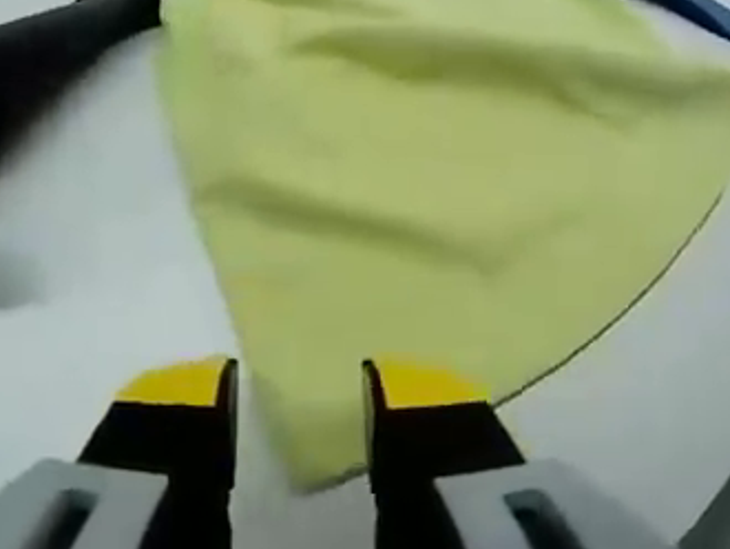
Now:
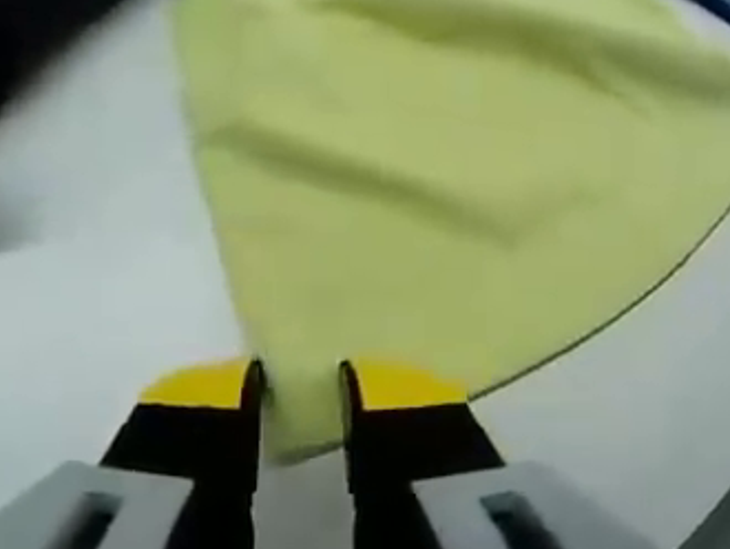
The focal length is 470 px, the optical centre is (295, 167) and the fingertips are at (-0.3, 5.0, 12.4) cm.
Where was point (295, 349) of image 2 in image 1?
[302, 388]
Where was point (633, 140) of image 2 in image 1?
[610, 156]
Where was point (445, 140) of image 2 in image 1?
[428, 182]
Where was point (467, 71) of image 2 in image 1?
[446, 111]
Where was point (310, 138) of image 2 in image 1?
[300, 188]
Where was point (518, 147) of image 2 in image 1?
[499, 182]
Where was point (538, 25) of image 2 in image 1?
[512, 51]
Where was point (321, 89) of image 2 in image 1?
[307, 135]
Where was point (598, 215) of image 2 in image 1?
[578, 234]
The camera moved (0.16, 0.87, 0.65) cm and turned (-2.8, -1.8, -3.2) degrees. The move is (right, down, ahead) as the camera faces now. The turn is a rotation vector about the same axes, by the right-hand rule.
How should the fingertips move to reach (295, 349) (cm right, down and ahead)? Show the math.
Match in image 1: (302, 388)
Lens distortion: too large to triangulate
Depth ≈ 12.4 cm
Right of the camera ≈ 0.0 cm
Down from the camera ≈ 5.1 cm
From the fingertips = (right, down, depth) − fingertips = (0.0, 5.1, 12.4) − (-0.3, 5.0, 12.4) = (0.3, 0.1, 0.0) cm
Between the fingers? yes
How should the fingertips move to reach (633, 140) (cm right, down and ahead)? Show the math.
Match in image 1: (610, 156)
Lens distortion: too large to triangulate
Depth ≈ 16.8 cm
Right of the camera ≈ 15.0 cm
Down from the camera ≈ -1.2 cm
From the fingertips = (right, down, depth) − fingertips = (15.0, -1.2, 16.8) − (-0.3, 5.0, 12.4) = (15.3, -6.2, 4.4) cm
Between the fingers? no
